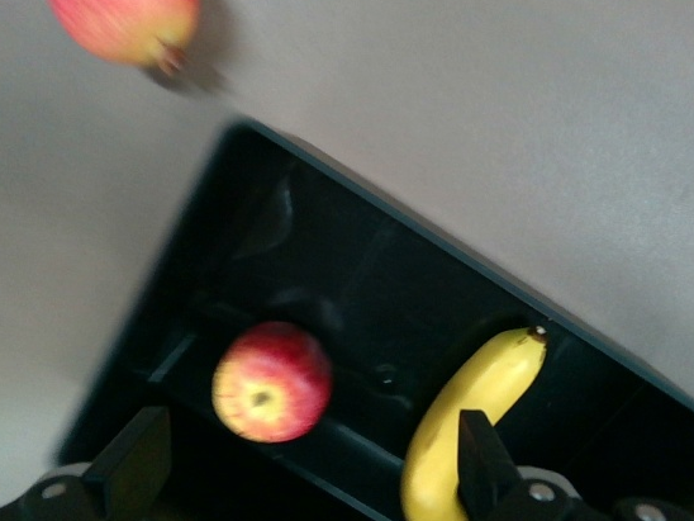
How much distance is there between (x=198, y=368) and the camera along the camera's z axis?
0.371 m

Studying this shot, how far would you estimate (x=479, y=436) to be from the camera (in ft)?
0.436

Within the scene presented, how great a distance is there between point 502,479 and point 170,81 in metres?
0.302

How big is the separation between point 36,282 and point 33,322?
3.4cm

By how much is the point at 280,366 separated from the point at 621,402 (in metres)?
0.238

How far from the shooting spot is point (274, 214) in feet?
1.086

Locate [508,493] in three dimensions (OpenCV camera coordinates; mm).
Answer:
(36, 52, 110)

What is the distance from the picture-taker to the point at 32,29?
0.317 metres

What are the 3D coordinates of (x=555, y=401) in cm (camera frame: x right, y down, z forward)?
(14.7, 9.9, 34.8)

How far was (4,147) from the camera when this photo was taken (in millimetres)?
341

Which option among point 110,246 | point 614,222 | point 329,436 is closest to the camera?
point 614,222

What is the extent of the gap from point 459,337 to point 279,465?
17.5 cm

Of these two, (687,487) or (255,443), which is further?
(255,443)

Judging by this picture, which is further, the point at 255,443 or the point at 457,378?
the point at 255,443

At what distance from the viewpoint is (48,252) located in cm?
36.0

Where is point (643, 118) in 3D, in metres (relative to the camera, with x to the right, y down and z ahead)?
(0.179, -0.086, 0.292)

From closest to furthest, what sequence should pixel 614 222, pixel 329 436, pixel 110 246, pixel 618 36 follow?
pixel 618 36 < pixel 614 222 < pixel 110 246 < pixel 329 436

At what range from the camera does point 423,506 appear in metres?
0.339

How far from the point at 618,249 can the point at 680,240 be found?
3.8 centimetres

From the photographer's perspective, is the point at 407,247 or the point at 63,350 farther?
the point at 63,350

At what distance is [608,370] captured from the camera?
0.337 metres

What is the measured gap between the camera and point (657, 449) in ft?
1.054

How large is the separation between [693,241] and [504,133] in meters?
0.139
